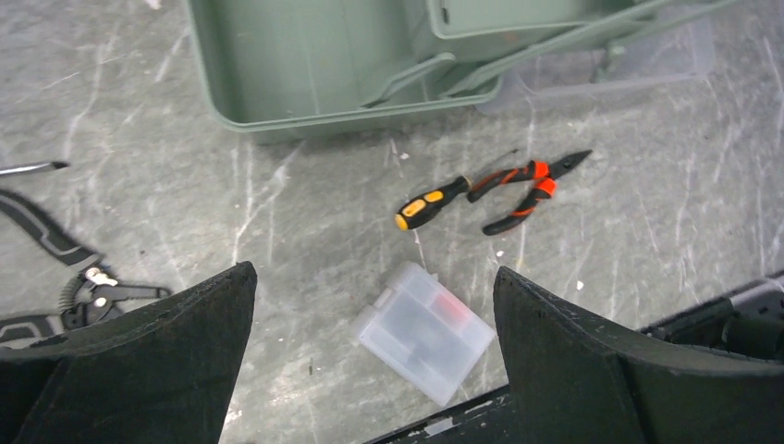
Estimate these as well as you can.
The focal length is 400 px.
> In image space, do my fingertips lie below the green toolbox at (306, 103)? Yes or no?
yes
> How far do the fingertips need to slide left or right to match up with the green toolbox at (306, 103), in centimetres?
left: 7.6 centimetres
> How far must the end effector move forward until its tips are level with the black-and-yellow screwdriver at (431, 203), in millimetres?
~174 millimetres
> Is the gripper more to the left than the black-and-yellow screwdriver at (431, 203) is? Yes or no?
yes
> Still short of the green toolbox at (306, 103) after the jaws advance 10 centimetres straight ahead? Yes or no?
yes
